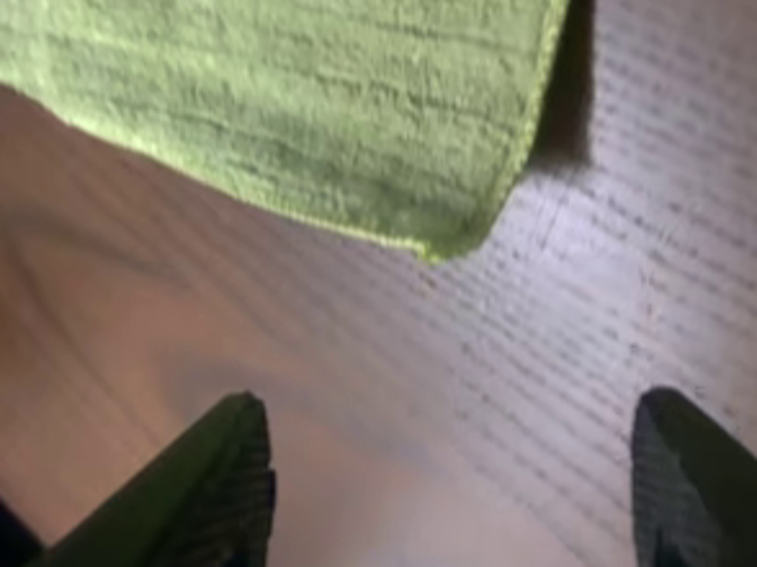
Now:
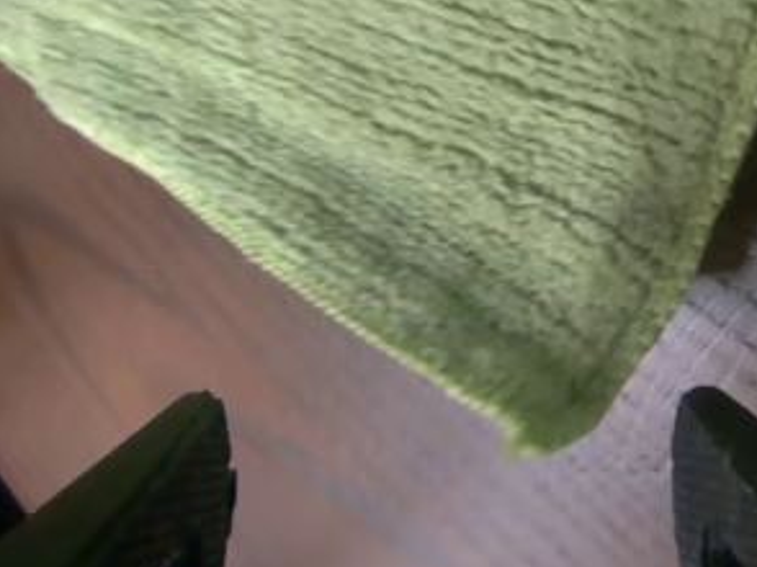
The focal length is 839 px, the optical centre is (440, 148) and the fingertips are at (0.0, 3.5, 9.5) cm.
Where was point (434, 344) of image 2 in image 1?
[369, 217]
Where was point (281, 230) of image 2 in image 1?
[254, 169]
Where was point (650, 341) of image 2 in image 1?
[512, 182]
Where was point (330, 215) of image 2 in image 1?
[290, 152]
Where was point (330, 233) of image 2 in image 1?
[291, 164]
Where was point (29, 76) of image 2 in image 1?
[36, 93]
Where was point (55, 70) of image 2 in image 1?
[63, 81]
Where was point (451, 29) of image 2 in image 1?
out of view
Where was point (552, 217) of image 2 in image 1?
[445, 119]
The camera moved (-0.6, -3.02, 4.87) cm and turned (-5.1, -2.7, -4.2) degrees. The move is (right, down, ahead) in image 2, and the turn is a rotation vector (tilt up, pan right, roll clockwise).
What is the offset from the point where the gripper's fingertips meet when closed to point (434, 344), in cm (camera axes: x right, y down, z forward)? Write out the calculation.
Match in image 1: (369, 217)
Lens distortion: small
With the camera's turn undone = (369, 217) rotated by (5.1, 2.7, 4.2) degrees = (407, 138)
Disparity in y = 138 - 344 = -206 px
Pixels from centre = 138 - 148 = -10 px
Depth = (focal length · move down - pixels from centre · move ahead) / disparity = (839 · (-3.02) - (-10) · 4.87) / (-206) = (-2533.78 - (-48.7)) / (-206) = -2485.08 / (-206) = 12.1 cm
Right of the camera = (x - centre x) · depth / focal length = (434 - 440) · 12.1 / 839 = -0.1 cm
Down from the camera = (y - centre y) · depth / focal length = (344 - 148) · 12.1 / 839 = 2.8 cm
From the fingertips = (right, down, depth) - fingertips = (-0.1, 2.8, 12.1) - (0.0, 3.5, 9.5) = (-0.1, -0.7, 2.6) cm
Between the fingers? no
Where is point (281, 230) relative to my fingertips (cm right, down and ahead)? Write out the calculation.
Match in image 1: (254, 169)
Lens distortion: small
With the camera's turn undone = (254, 169) rotated by (5.1, 2.7, 4.2) degrees = (296, 82)
Disparity in y = 82 - 230 = -148 px
Pixels from centre = 82 - 148 = -66 px
Depth = (focal length · move down - pixels from centre · move ahead) / disparity = (839 · (-3.02) - (-66) · 4.87) / (-148) = (-2533.78 - (-321.42)) / (-148) = -2212.36 / (-148) = 14.9 cm
Right of the camera = (x - centre x) · depth / focal length = (281 - 440) · 14.9 / 839 = -2.8 cm
Down from the camera = (y - centre y) · depth / focal length = (230 - 148) · 14.9 / 839 = 1.5 cm
From the fingertips = (right, down, depth) - fingertips = (-2.8, 1.5, 14.9) - (0.0, 3.5, 9.5) = (-2.8, -2.0, 5.4) cm
Between the fingers? no
